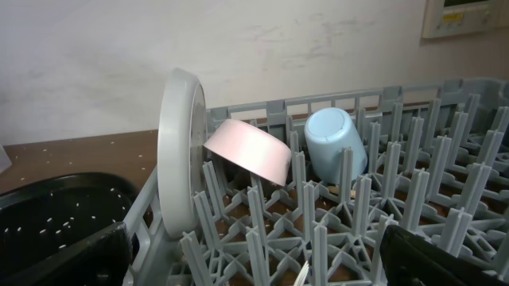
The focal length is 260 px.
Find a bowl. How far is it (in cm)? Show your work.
Position in the image: (250, 151)
Endpoints: (216, 130), (288, 167)
Apparent span = sqrt((288 - 216)^2 + (167 - 130)^2) = 81 px
Real span ≈ 9.9 cm
Distance from the camera = focal length * real span / apparent span = 260 * 9.9 / 81 = 31.8 cm
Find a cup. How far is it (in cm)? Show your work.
Position in the image: (334, 143)
Endpoints: (309, 153), (359, 136)
Apparent span = sqrt((359 - 309)^2 + (153 - 136)^2) = 53 px
Real span ≈ 6.5 cm
Distance from the camera = focal length * real span / apparent span = 260 * 6.5 / 53 = 31.9 cm
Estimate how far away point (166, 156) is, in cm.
23.1
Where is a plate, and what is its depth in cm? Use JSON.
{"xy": [179, 151], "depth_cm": 23.4}
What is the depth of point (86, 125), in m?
0.665
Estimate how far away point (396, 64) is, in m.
0.566
